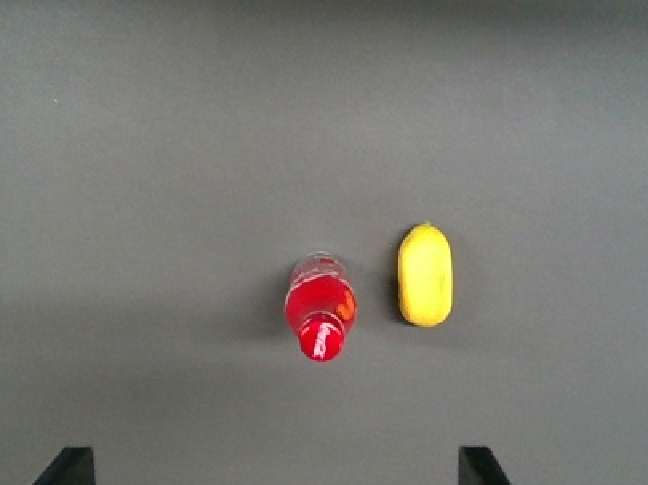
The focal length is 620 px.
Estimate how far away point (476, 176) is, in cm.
54.5
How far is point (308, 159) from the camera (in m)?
0.543
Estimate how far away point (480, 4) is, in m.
0.524
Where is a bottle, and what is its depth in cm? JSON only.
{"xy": [320, 306], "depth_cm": 40.5}
